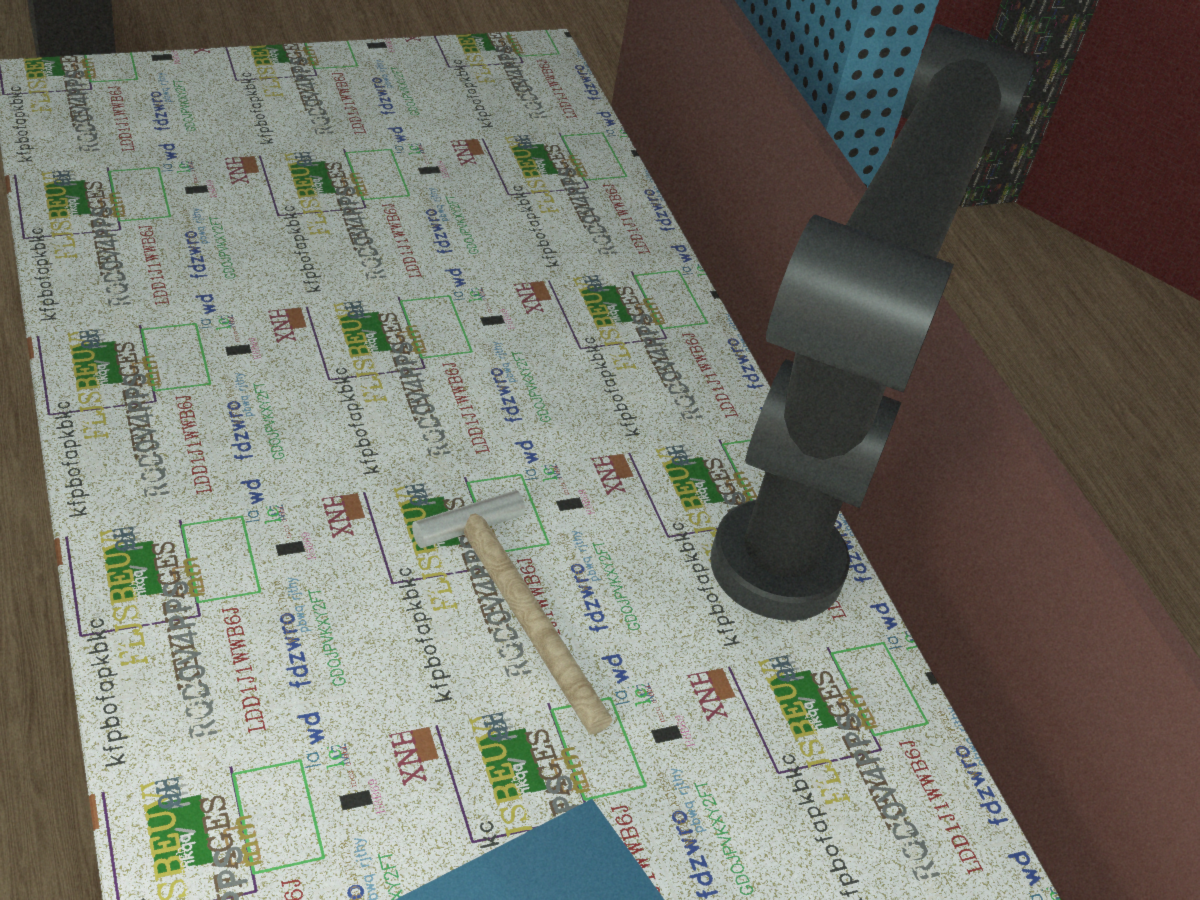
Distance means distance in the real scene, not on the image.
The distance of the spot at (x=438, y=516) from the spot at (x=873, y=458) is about 1.4 ft.
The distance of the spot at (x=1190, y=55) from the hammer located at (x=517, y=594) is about 7.2 ft.
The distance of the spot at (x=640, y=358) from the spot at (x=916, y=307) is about 2.1 ft.
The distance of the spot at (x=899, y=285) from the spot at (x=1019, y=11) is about 7.3 ft.
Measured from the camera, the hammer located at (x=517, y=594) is 4.8 ft away.
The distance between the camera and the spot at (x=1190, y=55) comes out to 10.0 ft.
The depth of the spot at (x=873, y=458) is 4.5 ft.
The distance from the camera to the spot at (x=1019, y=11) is 10.3 ft.
